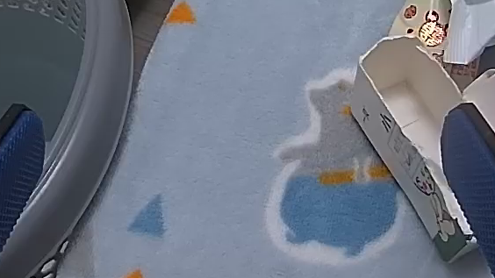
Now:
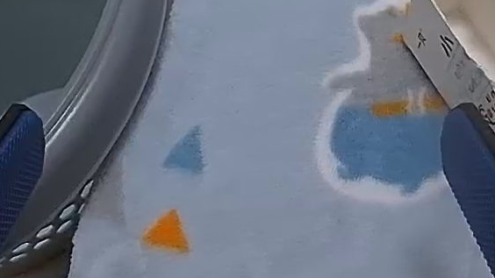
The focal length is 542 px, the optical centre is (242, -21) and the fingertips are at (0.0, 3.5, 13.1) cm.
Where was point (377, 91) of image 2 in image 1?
[325, 161]
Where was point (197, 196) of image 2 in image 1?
[159, 256]
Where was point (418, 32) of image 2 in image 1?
[362, 107]
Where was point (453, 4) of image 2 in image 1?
[399, 78]
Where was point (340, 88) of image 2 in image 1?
[290, 158]
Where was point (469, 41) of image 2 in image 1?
[412, 113]
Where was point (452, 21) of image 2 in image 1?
[393, 97]
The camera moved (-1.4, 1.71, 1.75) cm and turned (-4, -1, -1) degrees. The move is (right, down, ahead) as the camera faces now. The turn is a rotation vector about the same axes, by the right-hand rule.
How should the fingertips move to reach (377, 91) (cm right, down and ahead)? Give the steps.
Match in image 1: (325, 161)
Lens distortion: small
Without the rotation = (325, 161) rotated by (4, 1, 1) degrees = (330, 122)
Shift in x = 330 − 377 = -47 px
Pixels from centre = 330 − 242 = 88 px
Depth = (focal length × move right − pixels from centre × move ahead) / shift = (542 × (-1.4) − 88 × 1.75) / (-47) = (-758.8 − 154) / (-47) = -912.8 / (-47) = 19.4 cm
Right of the camera ≈ 5.0 cm
Down from the camera ≈ 4.1 cm
Offset = (right, down, depth) − fingertips = (5.0, 4.1, 19.4) − (0.0, 3.5, 13.1) = (5.0, 0.6, 6.3) cm
Between the fingers? no
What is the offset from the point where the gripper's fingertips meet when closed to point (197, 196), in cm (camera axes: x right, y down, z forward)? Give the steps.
Match in image 1: (159, 256)
Lens distortion: too large to triangulate
Estimated depth ≈ 17.1 cm
Right of the camera ≈ -1.5 cm
Down from the camera ≈ 7.3 cm
Offset = (right, down, depth) − fingertips = (-1.5, 7.3, 17.1) − (0.0, 3.5, 13.1) = (-1.5, 3.8, 4.0) cm
Between the fingers? no
